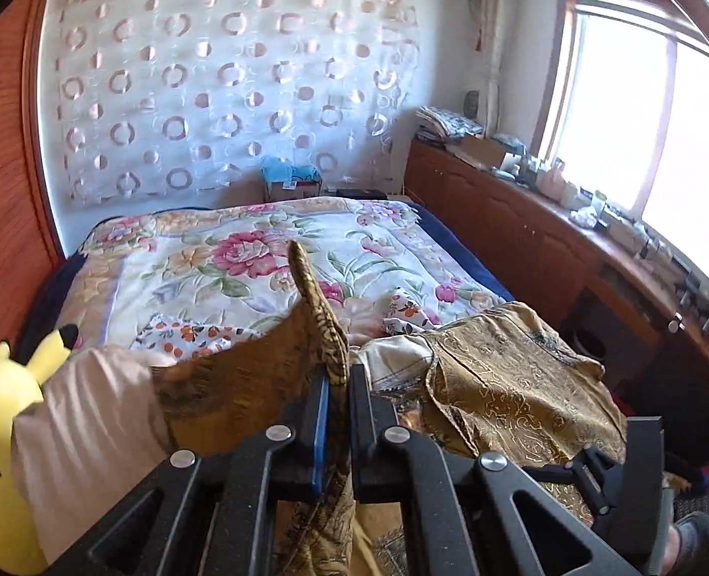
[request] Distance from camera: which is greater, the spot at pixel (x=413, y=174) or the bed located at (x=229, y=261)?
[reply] The spot at pixel (x=413, y=174).
